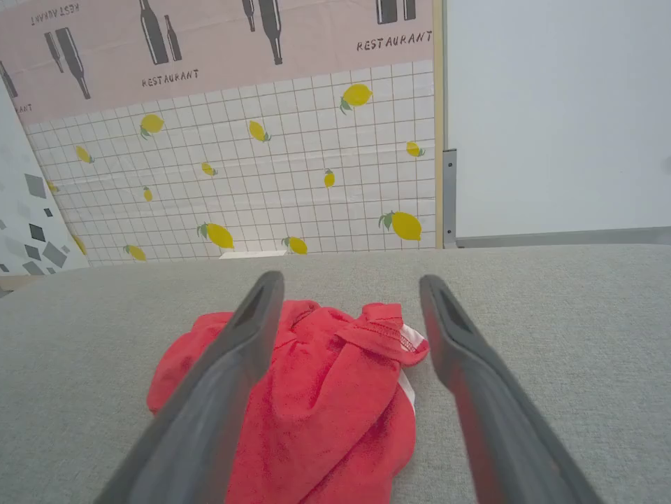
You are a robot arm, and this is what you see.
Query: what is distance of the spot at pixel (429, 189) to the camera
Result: Approx. 89.8cm.
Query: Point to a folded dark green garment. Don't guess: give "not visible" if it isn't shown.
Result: not visible
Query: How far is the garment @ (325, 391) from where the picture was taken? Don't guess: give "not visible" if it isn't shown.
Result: Approx. 20.5cm.
